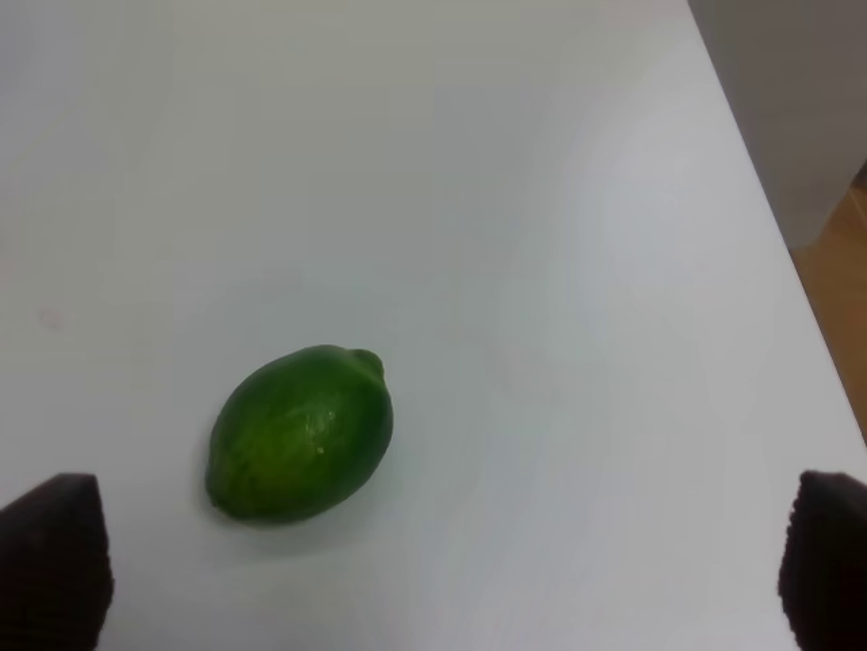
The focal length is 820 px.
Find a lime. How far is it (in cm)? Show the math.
Location: (302, 433)
Edge pixels: (212, 434), (390, 434)
Size in the image = 390 − 212 = 178 px
Physical size ≈ 7.6 cm
Distance = focal length × physical size ÷ size in the image = 820 × 7.6 ÷ 178 = 35.0 cm
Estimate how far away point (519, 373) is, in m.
0.421
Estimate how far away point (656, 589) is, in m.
0.364
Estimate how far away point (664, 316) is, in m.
0.441
